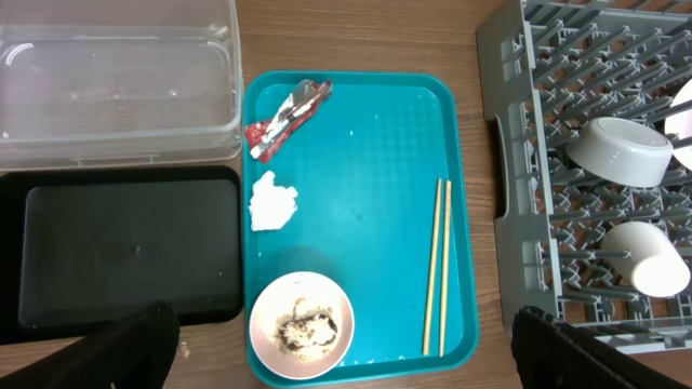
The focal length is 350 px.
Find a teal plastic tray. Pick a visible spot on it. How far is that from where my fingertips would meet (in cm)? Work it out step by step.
Where the fingertips would meet: pixel (343, 319), depth ≈ 9.5 cm
Teal plastic tray: pixel (366, 157), depth ≈ 49.8 cm
Ahead = object depth - fingertip depth = 49.8 - 9.5 = 40.3 cm
Right of the fingertips ≈ 2.8 cm
Down from the fingertips ≈ -8.8 cm
Total distance = √(ahead² + right² + down²) = √(40.3² + 2.8² + (-8.8)²) = 41.3 cm
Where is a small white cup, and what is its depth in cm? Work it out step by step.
Location: (654, 269)
Edge pixels: (624, 276), (670, 242)
Apparent span = √((670 - 624)² + (276 - 242)²) = 57 px
Real span ≈ 7.1 cm
Depth = focal length · real span / apparent span = 350 · 7.1 / 57 = 43.6 cm
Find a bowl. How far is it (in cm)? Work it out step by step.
Location: (298, 285)
Edge pixels: (263, 364), (340, 287)
Apparent span = √((340 - 263)² + (364 - 287)²) = 109 px
Real span ≈ 12.1 cm
Depth = focal length · real span / apparent span = 350 · 12.1 / 109 = 38.9 cm
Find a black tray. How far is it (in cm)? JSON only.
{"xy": [121, 237], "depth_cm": 43.1}
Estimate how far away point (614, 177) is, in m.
0.44
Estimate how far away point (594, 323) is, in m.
0.50
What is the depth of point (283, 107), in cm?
44.5
